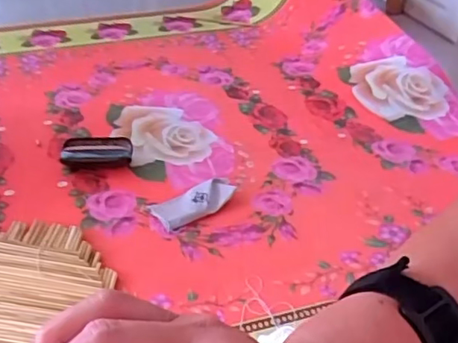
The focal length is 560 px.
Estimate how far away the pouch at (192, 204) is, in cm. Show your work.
Edge pixels: (158, 221), (235, 186)
Real span ~ 17.4 cm
Apparent span = sqrt((235 - 158)**2 + (221 - 186)**2) = 85 px
Distance from the camera = focal length * real span / apparent span = 560 * 17.4 / 85 = 114.6 cm
